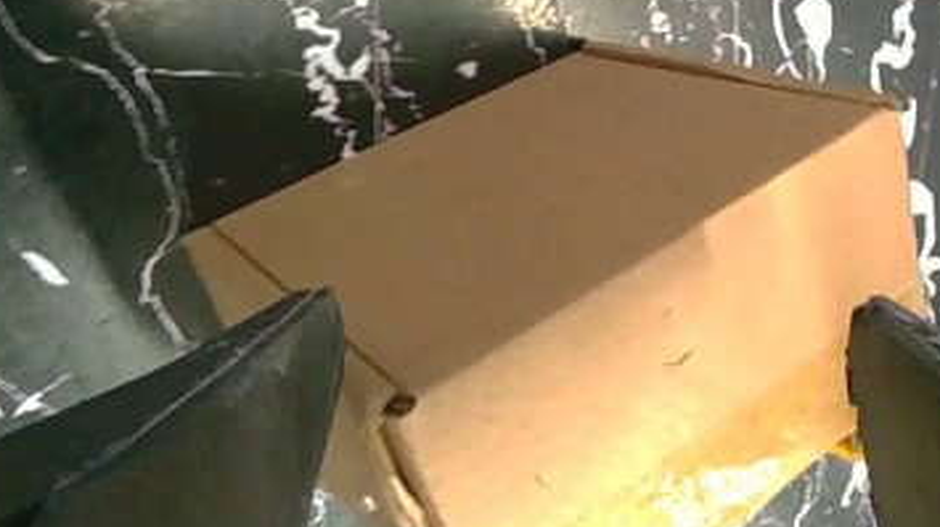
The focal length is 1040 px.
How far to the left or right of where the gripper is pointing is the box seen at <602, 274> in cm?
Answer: Right: 0.2 cm
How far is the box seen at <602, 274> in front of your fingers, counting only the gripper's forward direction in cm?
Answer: 1.3 cm
